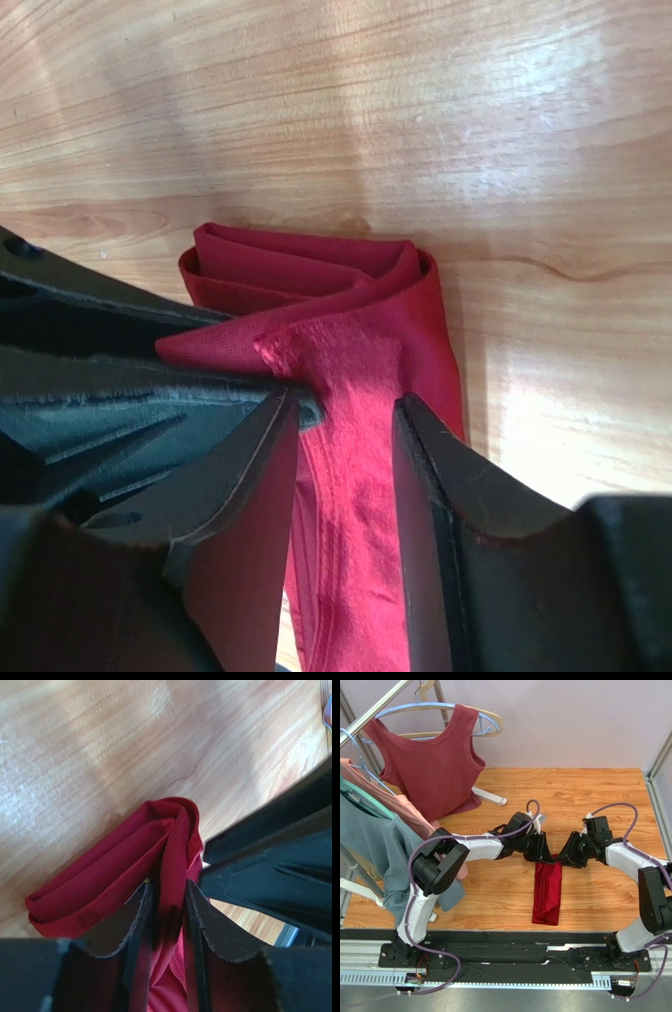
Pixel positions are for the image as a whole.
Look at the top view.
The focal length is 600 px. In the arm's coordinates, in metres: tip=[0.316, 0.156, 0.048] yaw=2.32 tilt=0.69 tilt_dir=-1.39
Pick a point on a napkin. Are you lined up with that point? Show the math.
Napkin: pixel (372, 300)
Spot straight below the gripper: (351, 394)
Error right in the picture ≈ 0.000 m
Error up in the picture ≈ 0.023 m
Picture right, in the arm's axes = (cos(yaw), sin(yaw)) = (cos(2.32), sin(2.32)) = (-0.681, 0.732)
Picture up, in the arm's axes = (-sin(yaw), cos(yaw)) = (-0.732, -0.681)
Move = error right × picture right + error up × picture up = 0.000 × (-0.681, 0.732) + 0.023 × (-0.732, -0.681) = (-0.017, -0.016) m
Goal = tip + move = (0.316, 0.156) + (-0.017, -0.016) = (0.299, 0.140) m
Length of the move = √((-0.017)² + (-0.016)²) = 0.023 m
Lined up (within 0.02 m)? 0.023 ≥ 0.02, so no
